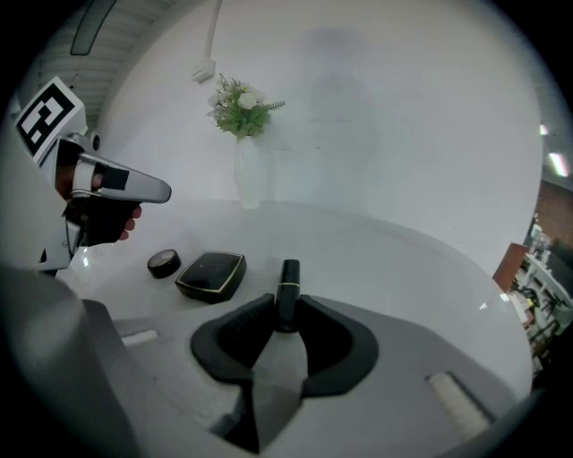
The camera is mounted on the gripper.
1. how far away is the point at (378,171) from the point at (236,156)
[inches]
16.4 inches
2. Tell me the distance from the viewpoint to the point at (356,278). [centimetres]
14.8 centimetres
